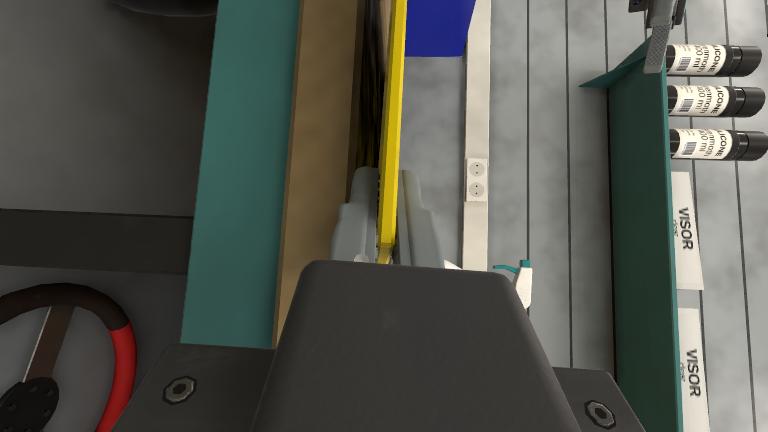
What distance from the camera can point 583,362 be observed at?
2.707ft

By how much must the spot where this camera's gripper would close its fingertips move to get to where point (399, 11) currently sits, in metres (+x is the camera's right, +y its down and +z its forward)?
(0.006, -0.073, -0.018)

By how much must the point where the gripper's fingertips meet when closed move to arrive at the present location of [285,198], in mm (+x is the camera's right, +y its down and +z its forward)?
(-56, 5, 29)

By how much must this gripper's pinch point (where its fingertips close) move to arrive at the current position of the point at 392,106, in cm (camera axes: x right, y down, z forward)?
(0.3, -2.7, -3.4)

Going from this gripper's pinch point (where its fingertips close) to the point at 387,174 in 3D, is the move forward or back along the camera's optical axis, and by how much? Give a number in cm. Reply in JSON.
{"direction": "back", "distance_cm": 4.4}

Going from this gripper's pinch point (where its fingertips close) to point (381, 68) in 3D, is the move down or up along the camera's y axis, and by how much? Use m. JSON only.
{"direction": "up", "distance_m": 0.127}

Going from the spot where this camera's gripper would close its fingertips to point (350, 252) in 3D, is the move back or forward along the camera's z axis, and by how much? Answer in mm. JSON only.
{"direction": "back", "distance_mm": 64}

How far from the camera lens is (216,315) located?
0.204 meters

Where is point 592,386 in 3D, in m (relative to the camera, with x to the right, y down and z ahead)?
(0.037, 0.030, 0.061)

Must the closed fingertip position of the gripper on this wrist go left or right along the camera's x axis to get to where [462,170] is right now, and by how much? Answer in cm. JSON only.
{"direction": "right", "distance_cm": 20.1}

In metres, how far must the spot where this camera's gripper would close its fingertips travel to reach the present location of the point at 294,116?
0.074

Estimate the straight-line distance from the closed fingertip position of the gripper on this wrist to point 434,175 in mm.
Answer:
748

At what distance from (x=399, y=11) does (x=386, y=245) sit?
10.4 centimetres

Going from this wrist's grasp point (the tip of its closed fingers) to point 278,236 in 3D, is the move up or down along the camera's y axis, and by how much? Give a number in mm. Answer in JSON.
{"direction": "down", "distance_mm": 27}

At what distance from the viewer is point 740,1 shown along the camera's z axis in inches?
35.66

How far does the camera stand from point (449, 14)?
611 millimetres

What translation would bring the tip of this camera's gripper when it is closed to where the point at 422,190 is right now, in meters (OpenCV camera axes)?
(0.098, -0.050, 0.729)

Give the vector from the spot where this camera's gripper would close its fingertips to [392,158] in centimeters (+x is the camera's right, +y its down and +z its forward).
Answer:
(0.3, -0.6, -4.2)
